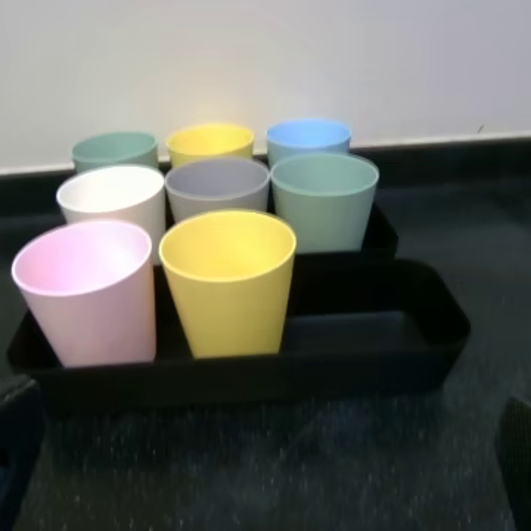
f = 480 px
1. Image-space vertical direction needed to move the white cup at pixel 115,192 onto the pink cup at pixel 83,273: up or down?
down
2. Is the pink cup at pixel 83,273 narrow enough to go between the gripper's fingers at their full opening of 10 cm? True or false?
True
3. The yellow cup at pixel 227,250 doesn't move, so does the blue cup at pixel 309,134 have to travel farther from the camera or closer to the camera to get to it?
closer
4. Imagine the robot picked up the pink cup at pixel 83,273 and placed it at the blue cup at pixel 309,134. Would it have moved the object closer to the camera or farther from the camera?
farther
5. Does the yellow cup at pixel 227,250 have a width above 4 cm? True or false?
True
